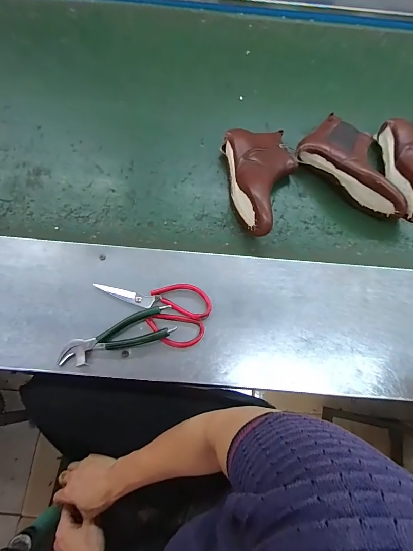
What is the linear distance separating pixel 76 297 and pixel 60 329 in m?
0.06

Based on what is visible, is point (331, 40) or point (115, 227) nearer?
point (115, 227)

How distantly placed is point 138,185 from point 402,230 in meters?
0.57

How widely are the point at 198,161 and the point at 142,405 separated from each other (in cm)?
54.6

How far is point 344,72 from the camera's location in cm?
78.1

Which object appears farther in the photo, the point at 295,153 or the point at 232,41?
the point at 232,41

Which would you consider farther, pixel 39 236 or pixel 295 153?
pixel 295 153

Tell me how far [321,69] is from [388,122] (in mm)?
258

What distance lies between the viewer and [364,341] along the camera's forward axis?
519 mm

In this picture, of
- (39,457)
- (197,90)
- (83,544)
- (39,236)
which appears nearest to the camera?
(83,544)

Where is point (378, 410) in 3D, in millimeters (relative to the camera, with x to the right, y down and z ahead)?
(765, 600, 1334)

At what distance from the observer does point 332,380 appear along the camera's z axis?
0.49m

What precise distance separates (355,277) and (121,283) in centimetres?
42.0

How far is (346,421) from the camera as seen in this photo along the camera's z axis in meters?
1.20

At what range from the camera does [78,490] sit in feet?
1.51

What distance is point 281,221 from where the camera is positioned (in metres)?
0.63

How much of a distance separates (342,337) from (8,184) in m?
0.72

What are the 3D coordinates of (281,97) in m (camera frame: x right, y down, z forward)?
(0.188, -0.444, 0.748)

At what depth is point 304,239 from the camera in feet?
2.00

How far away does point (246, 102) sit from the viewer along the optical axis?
0.73 meters

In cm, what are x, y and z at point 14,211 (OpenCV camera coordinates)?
(-39.3, -13.1, 61.3)

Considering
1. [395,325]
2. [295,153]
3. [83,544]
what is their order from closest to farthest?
[83,544]
[395,325]
[295,153]

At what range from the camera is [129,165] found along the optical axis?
0.66m
